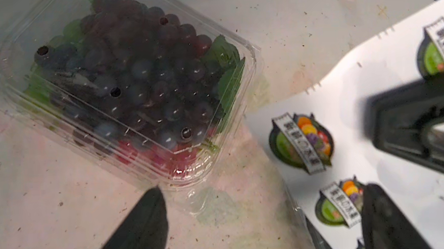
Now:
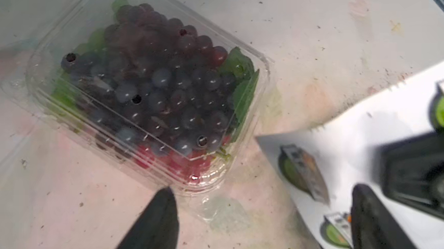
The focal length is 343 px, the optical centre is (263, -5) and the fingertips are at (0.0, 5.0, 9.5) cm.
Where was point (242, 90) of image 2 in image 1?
[227, 79]
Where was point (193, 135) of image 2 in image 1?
[177, 127]
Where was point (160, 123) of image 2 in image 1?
[142, 116]
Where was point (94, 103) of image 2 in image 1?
[70, 98]
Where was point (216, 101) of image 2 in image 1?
[201, 91]
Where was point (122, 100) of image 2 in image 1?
[100, 93]
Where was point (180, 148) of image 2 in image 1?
[163, 141]
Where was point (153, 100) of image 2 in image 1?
[134, 93]
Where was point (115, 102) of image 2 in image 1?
[92, 96]
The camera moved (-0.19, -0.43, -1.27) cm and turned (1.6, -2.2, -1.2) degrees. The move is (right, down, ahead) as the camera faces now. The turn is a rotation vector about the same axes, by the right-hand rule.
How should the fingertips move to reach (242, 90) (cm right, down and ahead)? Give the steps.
In image 1: (227, 79)
Lens distortion: small
Corrected for the turn = (227, 79) rotated by (-1.6, 2.2, 1.2) degrees = (238, 88)
Shift in x = 238 - 242 = -4 px, too small to triangulate
Depth by eye ≈ 32.1 cm
Right of the camera ≈ -2.0 cm
Down from the camera ≈ 8.3 cm
Offset = (right, down, depth) - fingertips = (-2.0, 8.3, 32.1) - (0.0, 5.0, 9.5) = (-2.0, 3.3, 22.6) cm
Between the fingers? no
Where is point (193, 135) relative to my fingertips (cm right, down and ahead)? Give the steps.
In image 1: (177, 127)
Lens distortion: small
Corrected for the turn = (177, 127) rotated by (-1.6, 2.2, 1.2) degrees = (187, 135)
Shift in x = 187 - 193 = -6 px, too small to triangulate
Depth by eye ≈ 29.0 cm
Right of the camera ≈ -5.8 cm
Down from the camera ≈ 11.0 cm
Offset = (right, down, depth) - fingertips = (-5.8, 11.0, 29.0) - (0.0, 5.0, 9.5) = (-5.8, 6.0, 19.5) cm
Between the fingers? no
